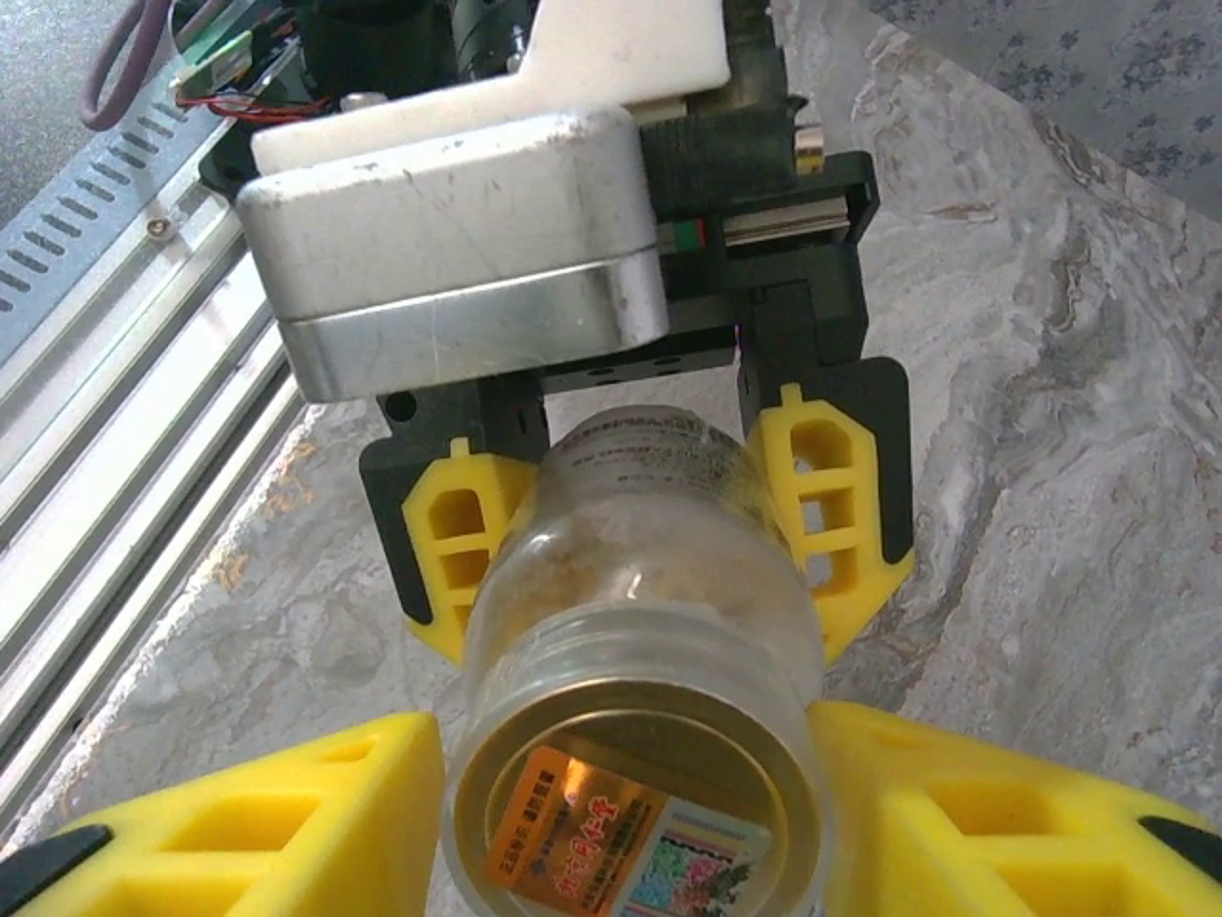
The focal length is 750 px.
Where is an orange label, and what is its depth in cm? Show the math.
Location: (579, 822)
Opposite edges: (506, 810), (634, 861)
Apparent span = sqrt((634 - 506)^2 + (861 - 810)^2) = 138 px
Real span ≈ 1.4 cm
Distance = focal length * real span / apparent span = 750 * 1.4 / 138 = 7.6 cm
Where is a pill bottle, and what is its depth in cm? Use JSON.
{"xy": [634, 772], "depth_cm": 7.3}
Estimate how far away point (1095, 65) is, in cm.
52.7
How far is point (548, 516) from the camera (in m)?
0.106
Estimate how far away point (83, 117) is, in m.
0.305
